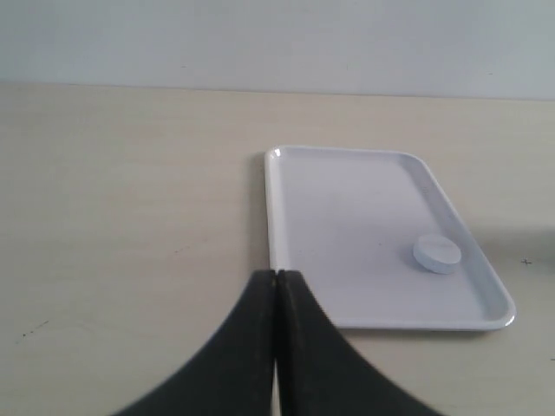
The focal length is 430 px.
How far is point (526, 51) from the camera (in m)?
0.674
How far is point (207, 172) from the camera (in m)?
0.461
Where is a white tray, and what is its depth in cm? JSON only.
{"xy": [349, 211], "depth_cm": 42.6}
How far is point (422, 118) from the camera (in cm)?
63.5
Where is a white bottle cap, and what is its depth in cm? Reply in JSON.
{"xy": [434, 250], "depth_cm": 37.2}
